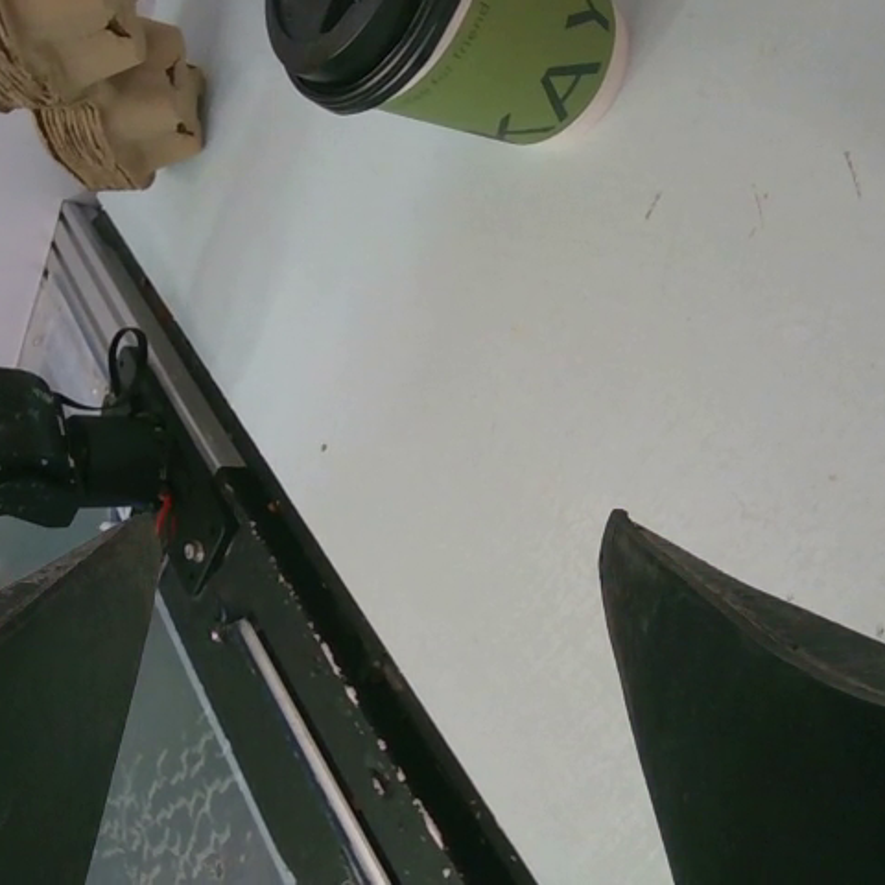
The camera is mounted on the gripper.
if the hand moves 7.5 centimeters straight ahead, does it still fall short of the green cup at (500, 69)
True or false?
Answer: true
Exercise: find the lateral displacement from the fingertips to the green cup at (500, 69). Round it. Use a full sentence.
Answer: To line the gripper up with the green cup at (500, 69), it needs to move 4 centimeters right.
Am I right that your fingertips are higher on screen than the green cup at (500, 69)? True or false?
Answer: False.
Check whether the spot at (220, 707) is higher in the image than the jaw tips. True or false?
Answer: False.
